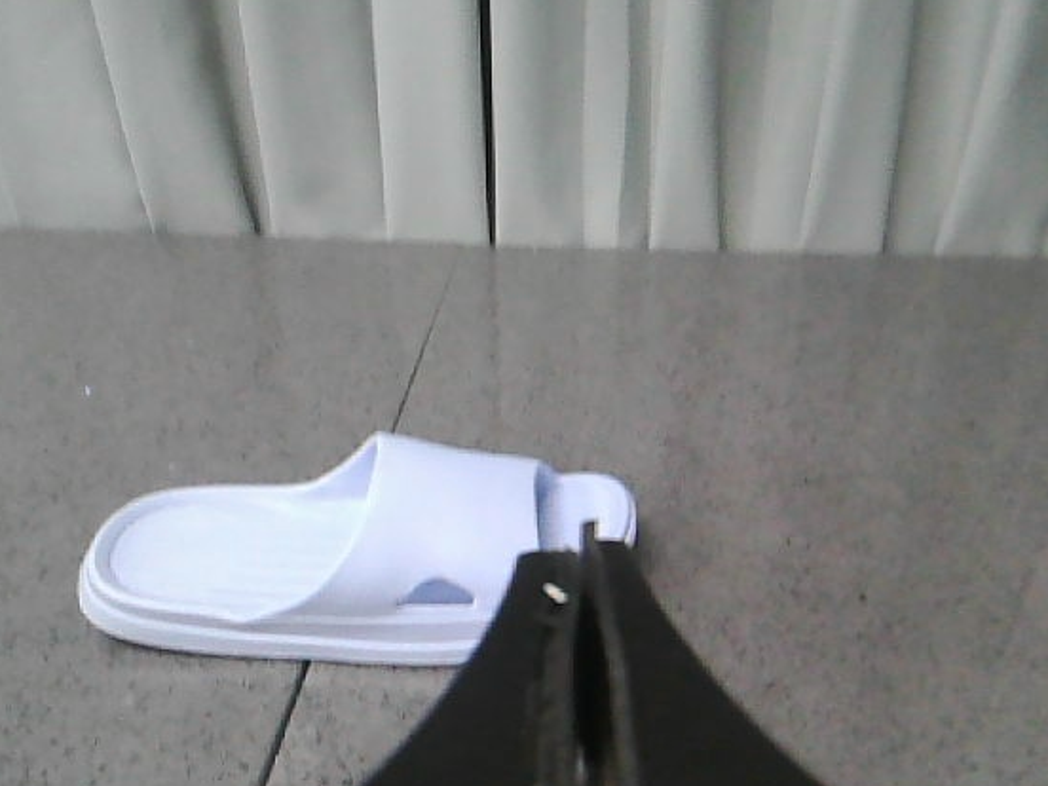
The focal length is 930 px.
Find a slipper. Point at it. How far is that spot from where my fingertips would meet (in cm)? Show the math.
Where the fingertips would meet: at (581, 619), depth ≈ 11.7 cm
Slipper: at (376, 561), depth ≈ 37.2 cm
Ahead = object depth - fingertip depth = 37.2 - 11.7 = 25.5 cm
Right of the fingertips ≈ -7.5 cm
Down from the fingertips ≈ 4.7 cm
Straight-line distance = sqrt(ahead^2 + right^2 + down^2) = sqrt(25.5^2 + (-7.5)^2 + 4.7^2) = 27.0 cm
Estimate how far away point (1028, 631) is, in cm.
40.7
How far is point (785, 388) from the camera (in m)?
0.582
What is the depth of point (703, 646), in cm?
39.6
